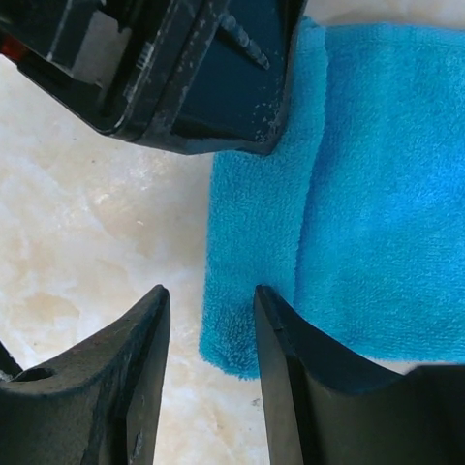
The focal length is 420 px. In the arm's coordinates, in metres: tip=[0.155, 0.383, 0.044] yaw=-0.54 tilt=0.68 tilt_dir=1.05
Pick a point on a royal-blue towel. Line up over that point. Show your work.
Royal-blue towel: at (431, 215)
Where the gripper would land: (214, 288)
Error right in the image: about 0.080 m
Error up in the image: about 0.027 m
Image right, in the arm's axes = (cos(yaw), sin(yaw)) = (cos(-0.54), sin(-0.54)) = (0.858, -0.514)
Image up, in the arm's axes = (-sin(yaw), cos(yaw)) = (0.514, 0.858)
Move = error right * image right + error up * image up = 0.080 * (0.858, -0.514) + 0.027 * (0.514, 0.858) = (0.083, -0.018) m
Goal = tip + move = (0.155, 0.383) + (0.083, -0.018) = (0.238, 0.365) m
Length of the move = sqrt(0.083^2 + (-0.018)^2) = 0.085 m
Lined up already (within 0.02 m)? 0.085 >= 0.02, so no
